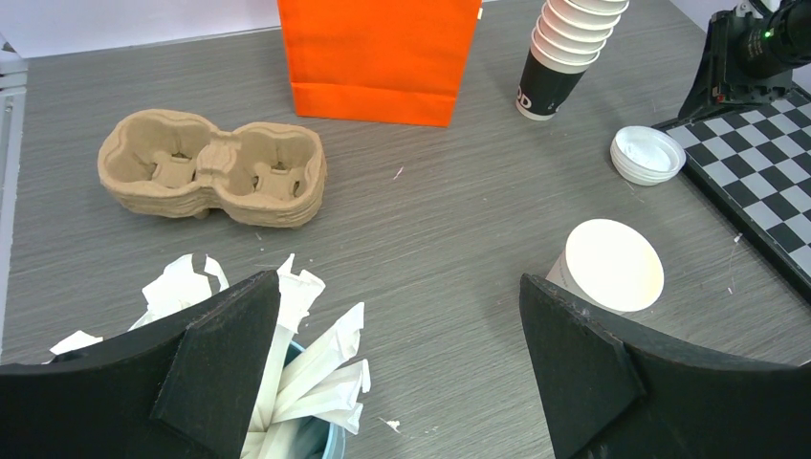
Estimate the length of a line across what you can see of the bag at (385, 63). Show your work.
Actual span ≈ 20.9 cm
Opposite edges: (288, 63), (464, 63)
Apparent span = 464 - 288 = 176 px
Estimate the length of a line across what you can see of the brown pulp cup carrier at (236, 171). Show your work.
Actual span ≈ 21.8 cm
Opposite edges: (98, 155), (323, 182)
Apparent span = √((323 - 98)² + (182 - 155)²) = 227 px
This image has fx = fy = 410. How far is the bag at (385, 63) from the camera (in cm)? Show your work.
Distance = focal length × actual span / apparent span = 410 × 20.9 / 176 = 48.7 cm
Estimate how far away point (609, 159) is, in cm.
57.6
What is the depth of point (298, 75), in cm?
50.4
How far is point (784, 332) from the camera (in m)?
0.463
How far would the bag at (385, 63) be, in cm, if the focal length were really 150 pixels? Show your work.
Distance = focal length × actual span / apparent span = 150 × 20.9 / 176 = 17.8 cm
